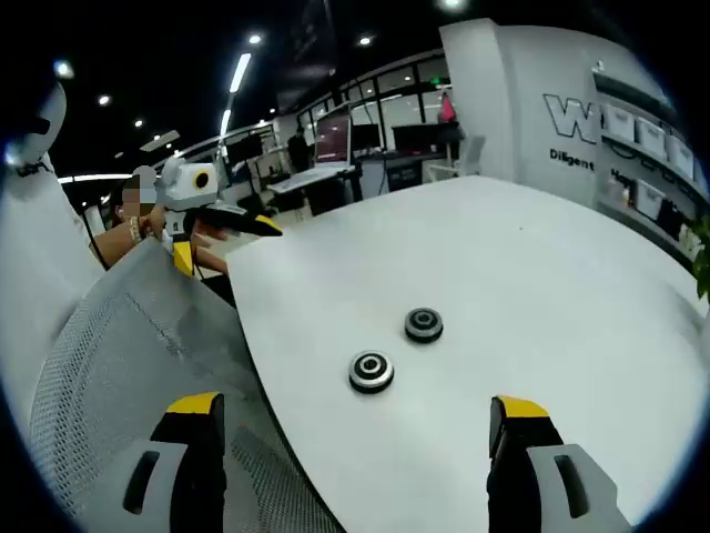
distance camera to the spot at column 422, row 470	12.1 cm
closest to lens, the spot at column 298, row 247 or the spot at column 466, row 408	the spot at column 466, row 408
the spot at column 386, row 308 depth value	25.9 cm
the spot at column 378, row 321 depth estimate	24.6 cm
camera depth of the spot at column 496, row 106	125.6 cm
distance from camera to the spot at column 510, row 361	17.2 cm
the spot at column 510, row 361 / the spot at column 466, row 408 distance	6.3 cm
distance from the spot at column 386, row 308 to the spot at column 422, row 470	17.2 cm
